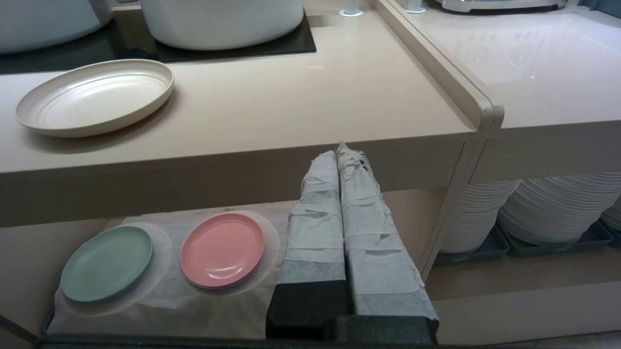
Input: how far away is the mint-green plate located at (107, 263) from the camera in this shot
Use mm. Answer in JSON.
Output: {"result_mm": 721}
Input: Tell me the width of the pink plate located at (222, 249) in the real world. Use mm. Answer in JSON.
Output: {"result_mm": 192}
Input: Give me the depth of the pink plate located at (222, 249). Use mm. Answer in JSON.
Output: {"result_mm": 730}
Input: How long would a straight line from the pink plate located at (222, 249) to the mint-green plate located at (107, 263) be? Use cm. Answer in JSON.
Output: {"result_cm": 27.0}
